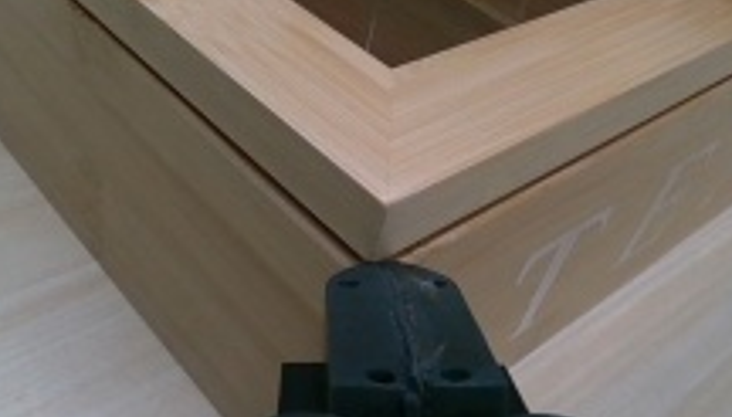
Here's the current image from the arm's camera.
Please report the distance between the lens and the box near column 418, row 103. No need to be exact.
About 0.10 m.
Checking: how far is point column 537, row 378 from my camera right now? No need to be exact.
0.19 m.
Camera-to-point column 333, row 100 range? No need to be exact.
Somewhere near 0.10 m.
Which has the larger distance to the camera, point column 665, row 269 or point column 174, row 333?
Probably point column 665, row 269.
